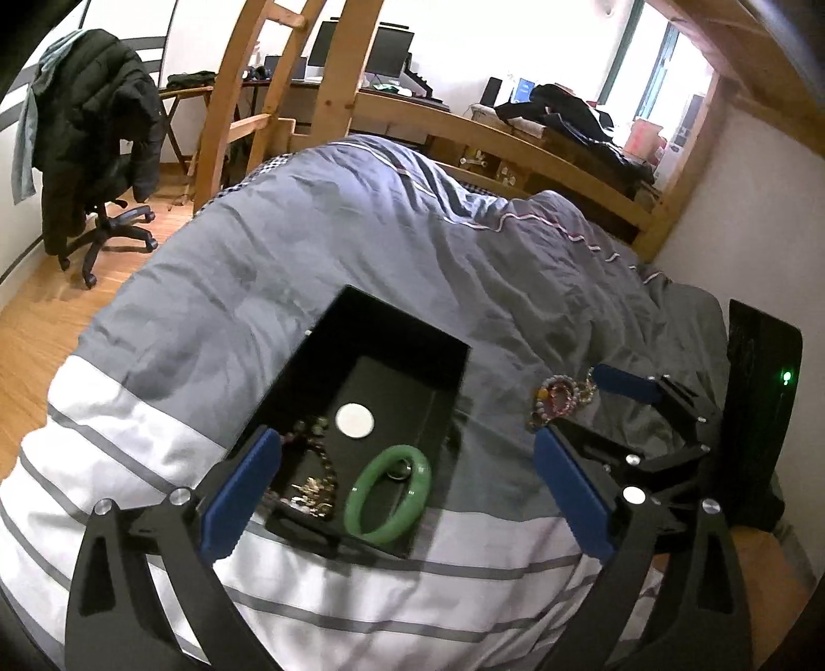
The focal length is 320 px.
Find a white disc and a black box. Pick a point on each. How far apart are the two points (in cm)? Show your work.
White disc: pixel (353, 421), depth ~ 25.3 cm
Black box: pixel (381, 330), depth ~ 27.6 cm
Offset in the image plane ~ 7.8 cm
Depth offset = 27.6 - 25.3 = 2.3 cm
Total distance = sqrt(offset in the image plane**2 + depth offset**2) = sqrt(7.8**2 + 2.3**2) = 8.1 cm
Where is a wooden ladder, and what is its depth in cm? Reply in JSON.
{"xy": [339, 86], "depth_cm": 57.6}
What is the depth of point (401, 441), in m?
0.26
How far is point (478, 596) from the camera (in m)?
0.18
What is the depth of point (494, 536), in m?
0.21
